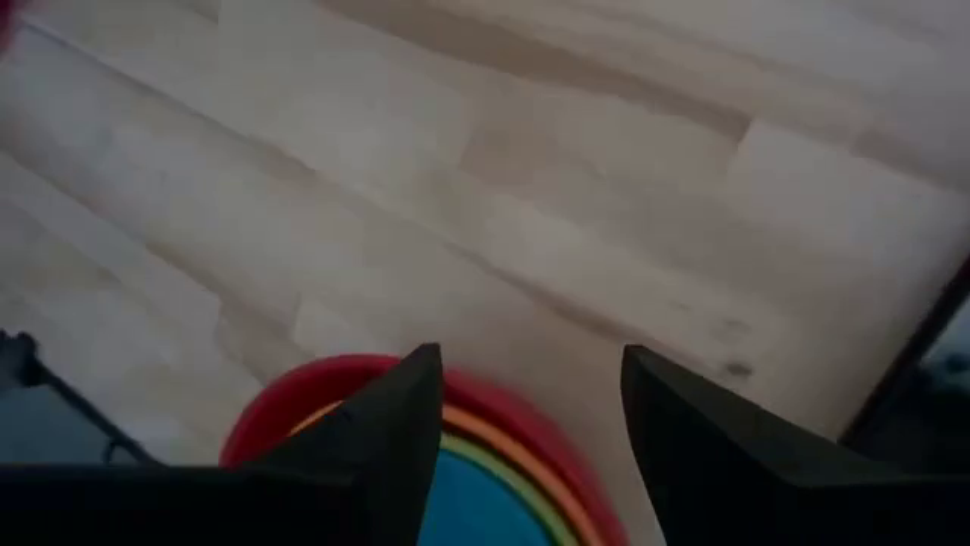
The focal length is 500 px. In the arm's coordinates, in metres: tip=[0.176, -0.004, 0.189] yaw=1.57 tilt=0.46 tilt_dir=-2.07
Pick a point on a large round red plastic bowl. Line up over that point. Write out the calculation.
Large round red plastic bowl: at (325, 379)
Where the gripper would land: (640, 262)
Error right in the image: about -0.140 m
Error up in the image: about -0.055 m
Image right, in the arm's axes = (cos(yaw), sin(yaw)) = (cos(1.57), sin(1.57)) = (0.001, 1.000)
Image up, in the arm's axes = (-sin(yaw), cos(yaw)) = (-1.000, 0.001)
Move = error right * image right + error up * image up = -0.140 * (0.001, 1.000) + (-0.055) * (-1.000, 0.001) = (0.055, -0.140) m
New position = tip + move = (0.176, -0.004) + (0.055, -0.140) = (0.231, -0.144) m
Length of the move = sqrt(0.055^2 + (-0.140)^2) = 0.150 m
Already lined up (within 0.02 m)? 0.150 >= 0.02, so no
